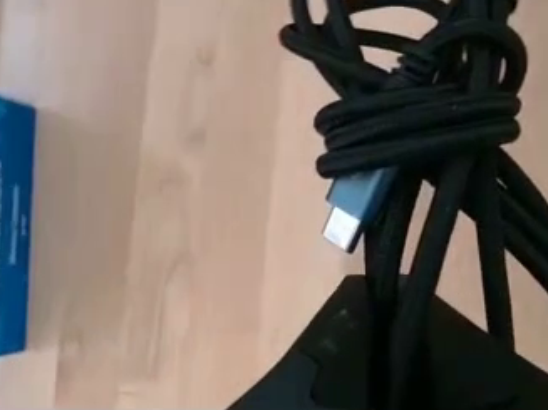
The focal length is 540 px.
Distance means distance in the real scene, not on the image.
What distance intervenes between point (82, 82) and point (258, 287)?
188 millimetres

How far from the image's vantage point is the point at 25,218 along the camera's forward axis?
0.382 meters

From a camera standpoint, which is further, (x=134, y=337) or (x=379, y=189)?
(x=134, y=337)

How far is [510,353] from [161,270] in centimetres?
29.2

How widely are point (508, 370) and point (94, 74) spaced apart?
0.363 metres

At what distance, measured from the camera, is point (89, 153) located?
372 mm

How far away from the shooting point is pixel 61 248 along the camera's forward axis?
373mm

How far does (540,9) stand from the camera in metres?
0.266

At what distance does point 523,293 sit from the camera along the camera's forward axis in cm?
25.7

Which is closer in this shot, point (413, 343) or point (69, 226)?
point (413, 343)

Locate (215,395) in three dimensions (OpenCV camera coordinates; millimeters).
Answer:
(-33, 111, 319)

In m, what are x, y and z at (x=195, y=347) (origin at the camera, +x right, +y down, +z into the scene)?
(-0.046, 0.084, 0.328)

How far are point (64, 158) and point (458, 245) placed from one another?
26.3cm

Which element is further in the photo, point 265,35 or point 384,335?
point 265,35

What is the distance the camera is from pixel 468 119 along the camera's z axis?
8.6 centimetres

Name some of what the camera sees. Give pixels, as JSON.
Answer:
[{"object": "black cable", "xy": [433, 136]}]

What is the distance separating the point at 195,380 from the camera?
325 millimetres

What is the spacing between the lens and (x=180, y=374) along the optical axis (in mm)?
330
